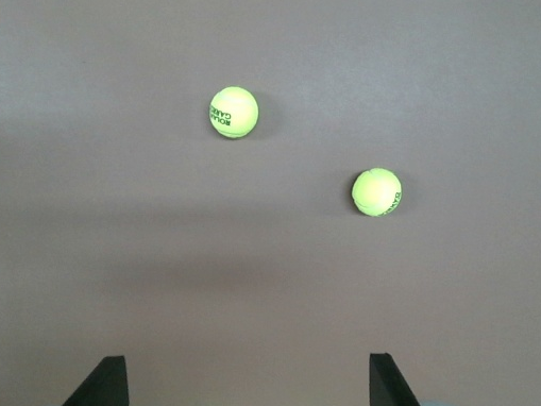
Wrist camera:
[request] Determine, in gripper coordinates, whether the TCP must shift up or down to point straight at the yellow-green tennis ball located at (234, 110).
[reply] up
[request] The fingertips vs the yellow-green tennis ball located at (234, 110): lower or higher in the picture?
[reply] lower
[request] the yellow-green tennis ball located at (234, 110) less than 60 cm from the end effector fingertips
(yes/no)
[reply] yes
